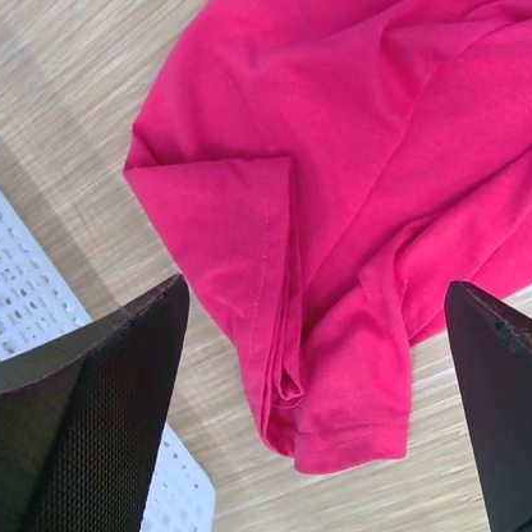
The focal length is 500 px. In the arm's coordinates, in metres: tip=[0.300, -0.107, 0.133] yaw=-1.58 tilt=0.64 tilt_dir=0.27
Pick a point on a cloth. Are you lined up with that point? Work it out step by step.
Cloth: at (409, 106)
Spot straight below the gripper: (368, 205)
Error right in the picture: about 0.020 m
Error up in the picture: about 0.050 m
Picture right, in the arm's axes = (cos(yaw), sin(yaw)) = (cos(-1.58), sin(-1.58)) = (-0.009, -1.000)
Picture up, in the arm's axes = (-sin(yaw), cos(yaw)) = (1.000, -0.009)
Move = error right * picture right + error up * picture up = 0.020 * (-0.009, -1.000) + 0.050 * (1.000, -0.009) = (0.050, -0.020) m
Goal = tip + move = (0.300, -0.107) + (0.050, -0.020) = (0.350, -0.127) m
Distance to move = sqrt(0.050^2 + (-0.020)^2) = 0.054 m
Lined up (within 0.02 m)? 0.054 >= 0.02, so no
